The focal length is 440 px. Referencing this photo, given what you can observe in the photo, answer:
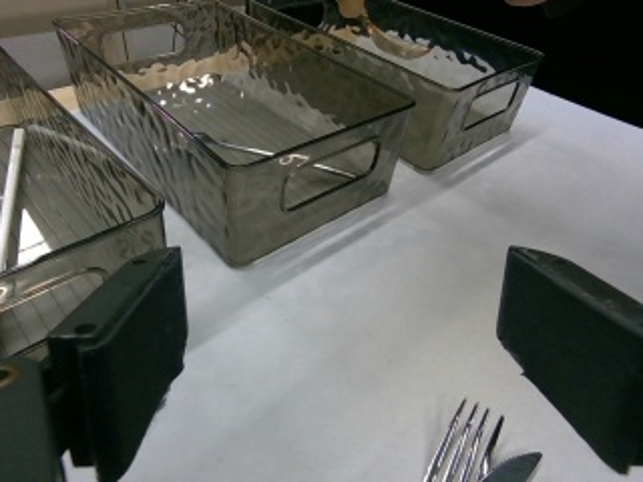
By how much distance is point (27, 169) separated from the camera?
1.036 ft

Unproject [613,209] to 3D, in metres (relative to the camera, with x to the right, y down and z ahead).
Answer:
(0.244, -0.026, 0.369)

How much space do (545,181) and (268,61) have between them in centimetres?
27.3

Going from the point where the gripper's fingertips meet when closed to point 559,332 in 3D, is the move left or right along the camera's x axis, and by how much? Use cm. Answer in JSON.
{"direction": "right", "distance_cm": 3.8}

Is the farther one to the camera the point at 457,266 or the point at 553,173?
the point at 553,173

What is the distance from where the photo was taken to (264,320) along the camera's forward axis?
24.6cm

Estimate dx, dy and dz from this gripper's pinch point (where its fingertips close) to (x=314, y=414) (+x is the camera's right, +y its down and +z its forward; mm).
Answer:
(-10, 76, 95)

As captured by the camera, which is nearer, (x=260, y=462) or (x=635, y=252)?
(x=260, y=462)

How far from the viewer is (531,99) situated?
1.712 ft

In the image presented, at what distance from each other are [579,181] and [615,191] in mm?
30

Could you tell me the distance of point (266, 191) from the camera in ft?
0.797

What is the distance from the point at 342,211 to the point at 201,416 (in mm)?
170

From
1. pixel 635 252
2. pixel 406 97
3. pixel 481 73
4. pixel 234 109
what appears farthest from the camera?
pixel 481 73

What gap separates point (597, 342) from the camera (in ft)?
0.239

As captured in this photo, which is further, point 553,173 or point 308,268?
point 553,173

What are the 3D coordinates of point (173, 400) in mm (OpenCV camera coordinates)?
(-71, 76, 206)

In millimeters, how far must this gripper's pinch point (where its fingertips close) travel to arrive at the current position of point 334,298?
153

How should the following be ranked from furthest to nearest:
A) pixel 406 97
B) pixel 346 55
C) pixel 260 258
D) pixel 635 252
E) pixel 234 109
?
pixel 234 109, pixel 346 55, pixel 635 252, pixel 406 97, pixel 260 258

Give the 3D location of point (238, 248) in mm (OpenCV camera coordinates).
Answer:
(-50, 4, 260)

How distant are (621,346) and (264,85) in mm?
402

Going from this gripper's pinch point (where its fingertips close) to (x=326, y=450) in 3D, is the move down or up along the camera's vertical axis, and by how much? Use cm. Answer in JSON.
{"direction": "down", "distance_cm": 8.8}

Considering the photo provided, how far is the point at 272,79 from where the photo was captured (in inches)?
16.06

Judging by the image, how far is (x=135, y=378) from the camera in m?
0.072

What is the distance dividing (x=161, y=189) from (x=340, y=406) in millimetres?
195

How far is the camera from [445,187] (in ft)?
1.197

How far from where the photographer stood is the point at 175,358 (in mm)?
92

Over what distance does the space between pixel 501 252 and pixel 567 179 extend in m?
0.140
